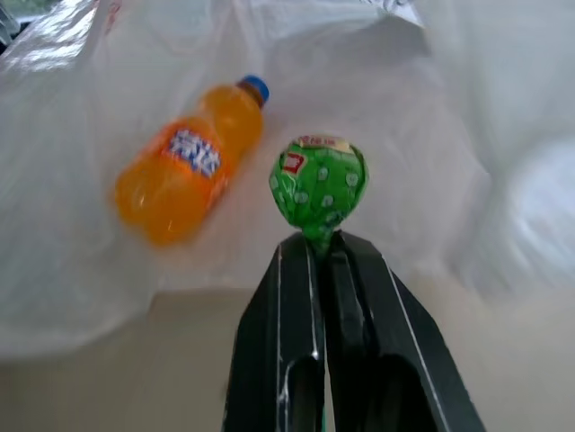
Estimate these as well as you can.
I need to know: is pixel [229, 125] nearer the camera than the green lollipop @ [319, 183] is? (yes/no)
No.

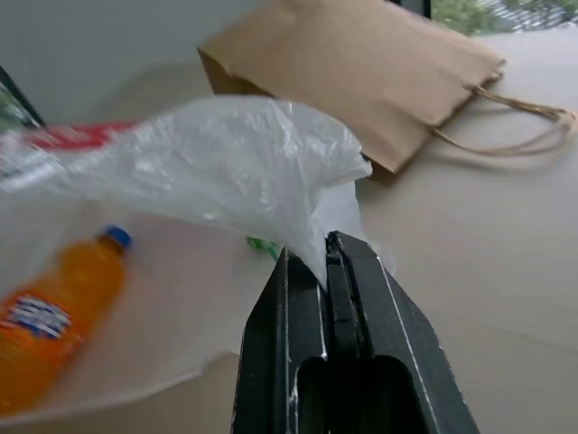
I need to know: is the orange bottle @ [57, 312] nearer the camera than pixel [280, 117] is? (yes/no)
No.

